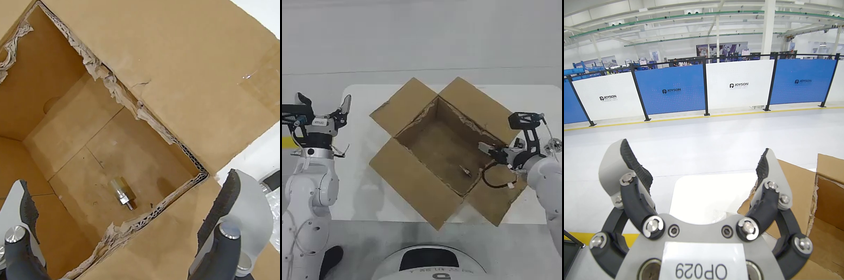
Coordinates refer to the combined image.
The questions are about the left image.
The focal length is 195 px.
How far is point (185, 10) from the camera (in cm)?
17.8
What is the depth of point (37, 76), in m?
0.32
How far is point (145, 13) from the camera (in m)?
0.19
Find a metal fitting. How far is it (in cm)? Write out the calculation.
Pixel: (122, 197)
Opposite edges: (114, 178), (133, 209)
Size in the image = √((133 − 114)² + (209 − 178)²) = 36 px
Physical size ≈ 6.3 cm
Distance from the camera = focal length × physical size / size in the image = 195 × 6.3 / 36 = 34.1 cm
